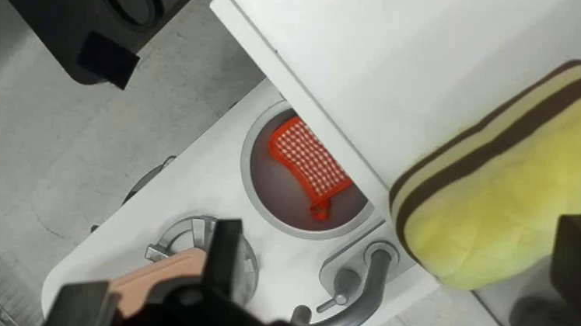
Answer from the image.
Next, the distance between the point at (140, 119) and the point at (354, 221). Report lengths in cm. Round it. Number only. 65
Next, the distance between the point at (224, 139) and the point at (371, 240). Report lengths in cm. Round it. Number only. 20
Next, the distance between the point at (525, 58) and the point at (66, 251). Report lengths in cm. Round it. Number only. 122
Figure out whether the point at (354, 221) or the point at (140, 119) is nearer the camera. point at (354, 221)
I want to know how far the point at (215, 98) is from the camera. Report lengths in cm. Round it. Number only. 110
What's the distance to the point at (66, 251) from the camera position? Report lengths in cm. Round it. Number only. 126
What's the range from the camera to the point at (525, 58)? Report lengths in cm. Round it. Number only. 22
